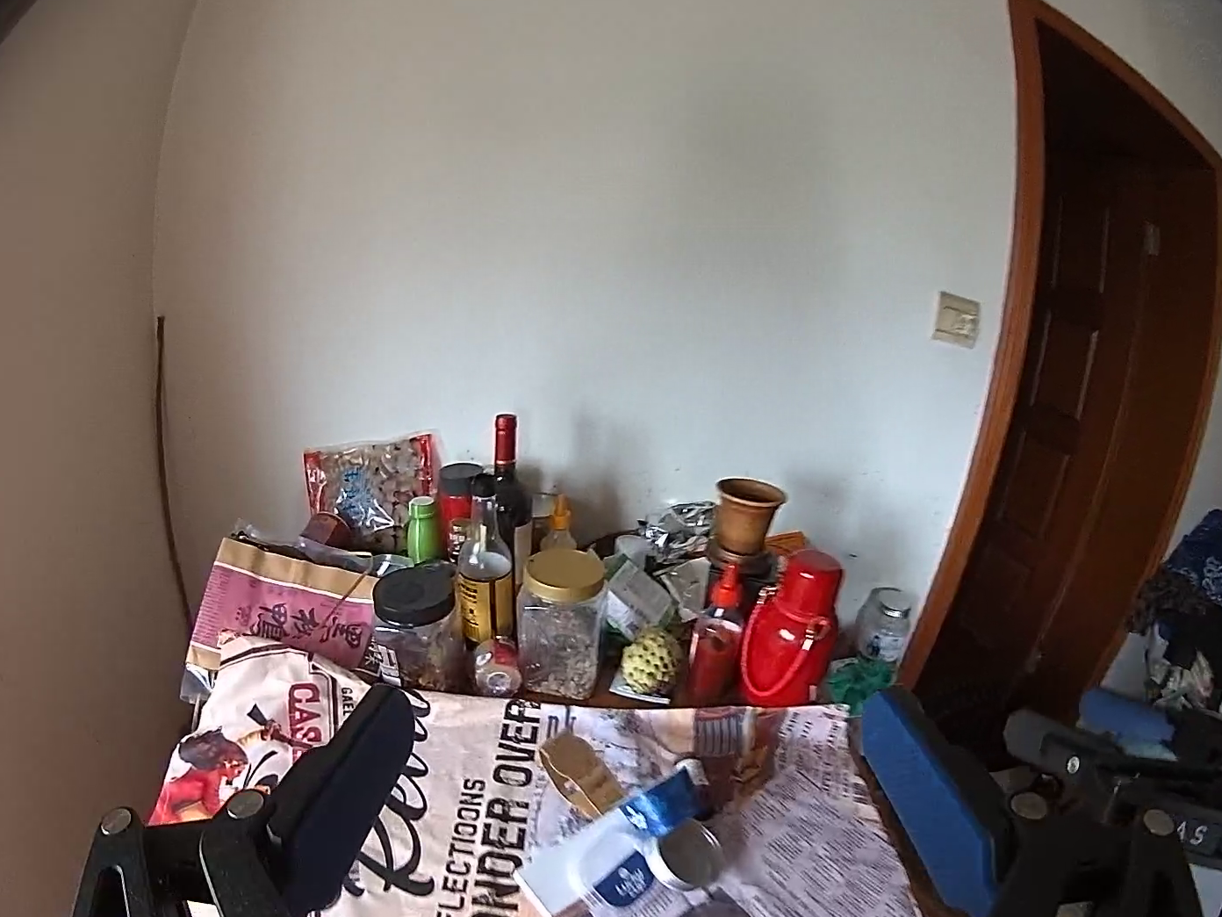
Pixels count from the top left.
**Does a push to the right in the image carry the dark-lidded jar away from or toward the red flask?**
toward

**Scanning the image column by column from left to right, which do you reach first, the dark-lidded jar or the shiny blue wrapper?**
the dark-lidded jar

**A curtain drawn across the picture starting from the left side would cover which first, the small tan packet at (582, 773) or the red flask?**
the small tan packet

